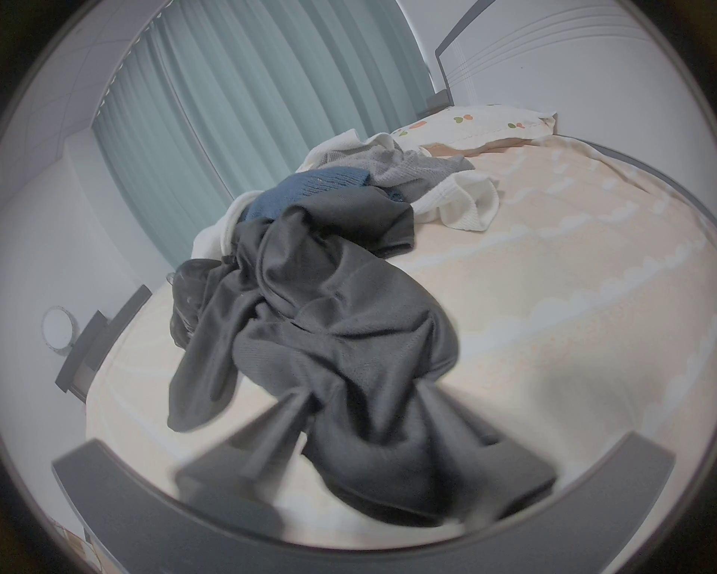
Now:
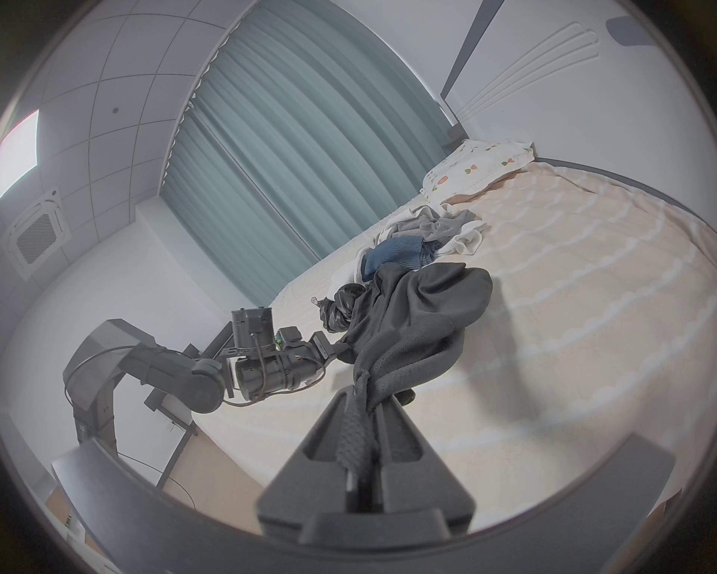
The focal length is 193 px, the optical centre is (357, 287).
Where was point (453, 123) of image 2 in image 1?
[437, 90]
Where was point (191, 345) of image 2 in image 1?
[98, 313]
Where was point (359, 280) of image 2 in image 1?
[228, 252]
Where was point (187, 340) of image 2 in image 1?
[95, 306]
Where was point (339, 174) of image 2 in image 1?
[287, 120]
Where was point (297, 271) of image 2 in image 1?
hidden
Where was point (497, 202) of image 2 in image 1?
[505, 164]
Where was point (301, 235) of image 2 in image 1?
[231, 189]
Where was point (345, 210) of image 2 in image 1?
[286, 165]
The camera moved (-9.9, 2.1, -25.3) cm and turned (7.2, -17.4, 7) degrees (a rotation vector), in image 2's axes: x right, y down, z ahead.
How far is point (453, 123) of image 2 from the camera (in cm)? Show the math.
Same point in image 1: (437, 90)
Lens distortion: too large to triangulate
Depth by eye ≈ 104.6 cm
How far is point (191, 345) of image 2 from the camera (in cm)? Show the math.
Same point in image 1: (98, 313)
Lens distortion: too large to triangulate
Depth by eye ≈ 199.1 cm
